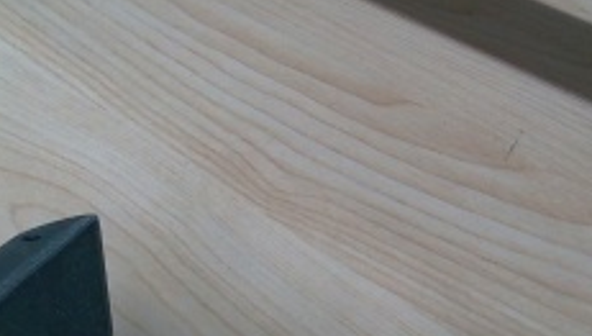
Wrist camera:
From the viewpoint of this photo, pixel (270,39) is 0.175m away.
The distance from the camera to pixel (242,209) is 0.119m.
Pixel (290,324) and pixel (293,91) are 0.075m apart.
Between pixel (293,91) and pixel (211,316), the one closer to the camera is pixel (211,316).
The range from the camera to pixel (139,116) is 0.138m.
The actual distance between pixel (270,39) and pixel (234,126) is close to 0.047m.
The distance between the lens and pixel (234,126) is 0.140m.
Pixel (290,324) sits 0.099m from the camera.
